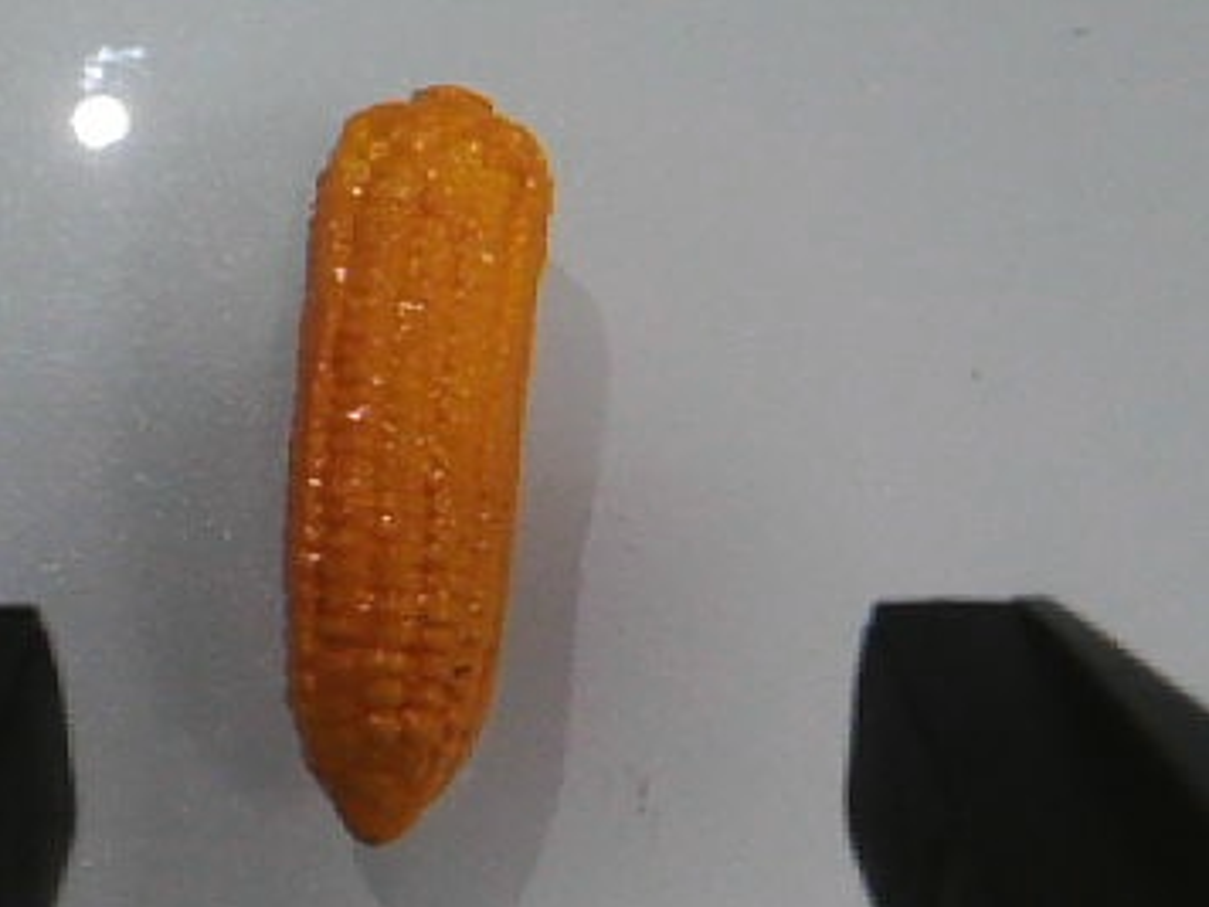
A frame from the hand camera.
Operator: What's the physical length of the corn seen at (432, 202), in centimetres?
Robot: I make the corn seen at (432, 202) about 13.7 cm.
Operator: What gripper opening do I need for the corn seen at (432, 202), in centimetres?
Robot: Maybe 3.9 cm.
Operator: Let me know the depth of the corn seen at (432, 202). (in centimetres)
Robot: The depth is 30.4 cm.
